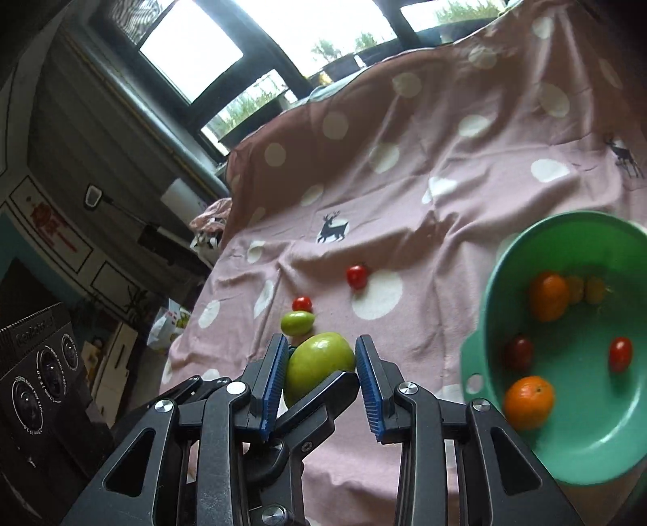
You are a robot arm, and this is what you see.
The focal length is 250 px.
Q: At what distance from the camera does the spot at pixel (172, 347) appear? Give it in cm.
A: 50
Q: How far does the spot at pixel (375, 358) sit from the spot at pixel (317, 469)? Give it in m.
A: 0.15
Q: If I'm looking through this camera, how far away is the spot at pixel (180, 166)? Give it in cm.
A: 104
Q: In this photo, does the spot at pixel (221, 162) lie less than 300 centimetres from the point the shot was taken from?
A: Yes.
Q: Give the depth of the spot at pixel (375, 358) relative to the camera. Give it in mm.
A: 97
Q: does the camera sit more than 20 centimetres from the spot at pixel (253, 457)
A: No.
